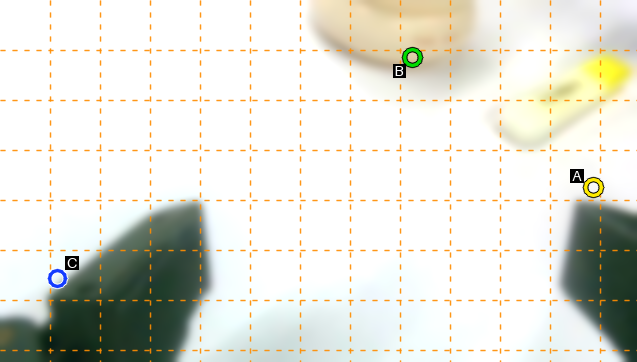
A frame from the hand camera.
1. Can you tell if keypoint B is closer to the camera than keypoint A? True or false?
false
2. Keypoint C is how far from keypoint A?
9.0 inches
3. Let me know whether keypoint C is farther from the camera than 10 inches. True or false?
false
